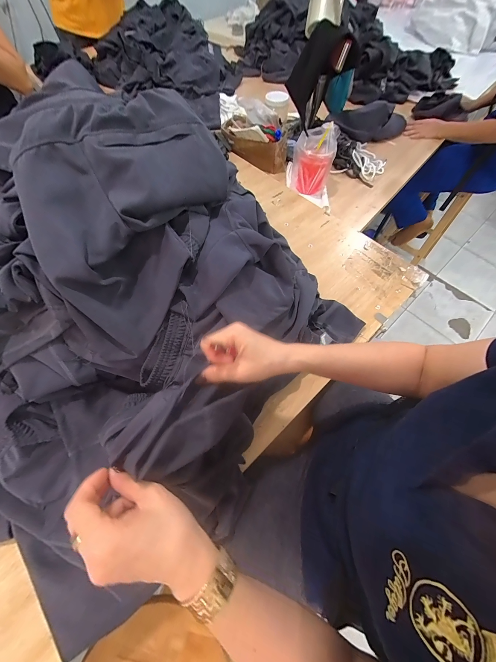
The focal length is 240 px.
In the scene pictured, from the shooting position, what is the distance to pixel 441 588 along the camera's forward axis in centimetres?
14.8

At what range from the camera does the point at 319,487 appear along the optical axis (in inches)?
14.16

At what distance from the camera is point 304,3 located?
116.3 cm

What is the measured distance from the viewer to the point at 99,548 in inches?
7.40

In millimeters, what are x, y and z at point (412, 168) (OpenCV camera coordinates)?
(607, -601, 891)

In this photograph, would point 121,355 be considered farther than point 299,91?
No

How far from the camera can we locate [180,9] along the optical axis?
43.82 inches

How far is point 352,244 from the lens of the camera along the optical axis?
0.67 metres

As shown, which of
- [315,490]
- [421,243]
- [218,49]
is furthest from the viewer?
[421,243]

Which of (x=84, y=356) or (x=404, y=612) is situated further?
(x=84, y=356)

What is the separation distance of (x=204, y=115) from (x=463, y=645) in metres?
1.43

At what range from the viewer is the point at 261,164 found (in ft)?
2.90

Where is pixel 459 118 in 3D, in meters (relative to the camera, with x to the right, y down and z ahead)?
(0.878, -0.881, 0.997)

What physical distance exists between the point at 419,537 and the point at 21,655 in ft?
1.77

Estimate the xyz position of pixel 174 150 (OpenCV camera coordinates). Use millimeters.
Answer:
(-108, -263, 352)

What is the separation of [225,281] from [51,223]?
228mm

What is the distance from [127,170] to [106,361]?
0.27m

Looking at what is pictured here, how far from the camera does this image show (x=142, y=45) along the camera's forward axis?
3.480 ft

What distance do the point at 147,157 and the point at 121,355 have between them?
0.29 m

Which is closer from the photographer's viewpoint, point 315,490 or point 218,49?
point 315,490

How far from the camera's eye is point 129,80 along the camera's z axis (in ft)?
3.36

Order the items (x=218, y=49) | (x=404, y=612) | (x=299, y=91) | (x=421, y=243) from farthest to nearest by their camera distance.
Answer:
(x=421, y=243), (x=218, y=49), (x=299, y=91), (x=404, y=612)

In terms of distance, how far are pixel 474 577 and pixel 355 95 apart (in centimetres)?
152.5
